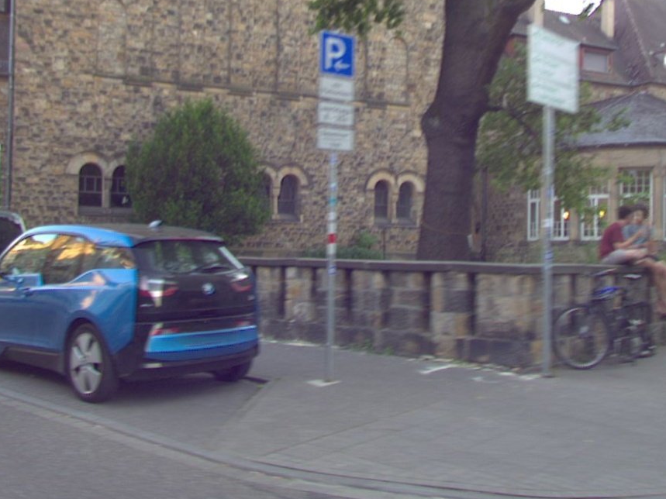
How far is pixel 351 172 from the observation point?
93.0ft

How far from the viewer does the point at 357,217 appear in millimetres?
28418

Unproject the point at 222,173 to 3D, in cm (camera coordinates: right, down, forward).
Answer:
(-348, -231, 2409)

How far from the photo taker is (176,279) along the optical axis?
678cm

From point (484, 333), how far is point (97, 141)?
1902 centimetres

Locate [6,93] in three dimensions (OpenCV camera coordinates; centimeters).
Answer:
(-1101, -513, 2586)

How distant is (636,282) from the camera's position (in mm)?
9257

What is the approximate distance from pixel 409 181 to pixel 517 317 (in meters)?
21.5

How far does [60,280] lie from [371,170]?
21.8 metres

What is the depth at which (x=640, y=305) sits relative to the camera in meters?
9.27

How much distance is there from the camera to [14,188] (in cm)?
2378

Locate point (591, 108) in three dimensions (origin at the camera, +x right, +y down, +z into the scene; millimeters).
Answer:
(4594, -2454, 13717)

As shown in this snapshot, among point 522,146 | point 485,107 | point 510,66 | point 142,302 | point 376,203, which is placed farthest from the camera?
point 376,203

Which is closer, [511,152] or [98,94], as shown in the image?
[511,152]

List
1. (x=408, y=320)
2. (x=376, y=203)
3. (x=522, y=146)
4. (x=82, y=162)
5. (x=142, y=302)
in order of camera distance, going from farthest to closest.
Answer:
1. (x=376, y=203)
2. (x=82, y=162)
3. (x=522, y=146)
4. (x=408, y=320)
5. (x=142, y=302)

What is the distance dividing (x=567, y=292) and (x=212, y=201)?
52.9 ft

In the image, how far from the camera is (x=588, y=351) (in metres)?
9.06

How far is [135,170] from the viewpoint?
2354cm

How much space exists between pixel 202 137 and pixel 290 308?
1440 cm

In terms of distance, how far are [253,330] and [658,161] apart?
2347 cm

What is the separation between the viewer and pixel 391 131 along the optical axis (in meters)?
28.9

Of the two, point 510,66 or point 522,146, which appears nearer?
point 510,66

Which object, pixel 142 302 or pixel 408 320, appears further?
pixel 408 320
